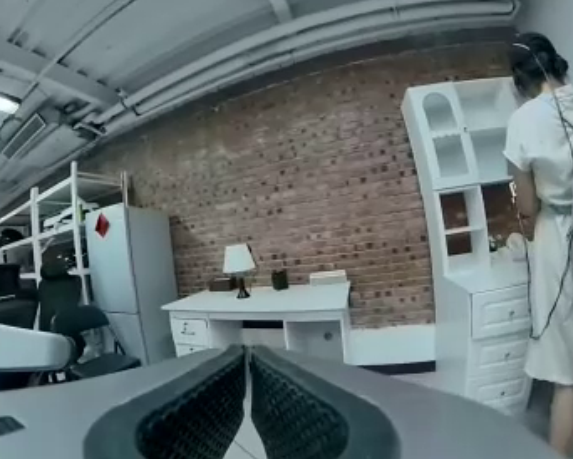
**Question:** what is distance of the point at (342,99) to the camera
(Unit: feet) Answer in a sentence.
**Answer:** Its depth is about 6 feet.

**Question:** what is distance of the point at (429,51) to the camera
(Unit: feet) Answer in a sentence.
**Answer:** Its depth is about 6 feet.

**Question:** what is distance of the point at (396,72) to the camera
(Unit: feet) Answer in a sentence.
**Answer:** Its depth is about 6 feet.

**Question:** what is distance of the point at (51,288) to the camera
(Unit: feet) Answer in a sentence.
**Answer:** Its depth is about 5 feet.

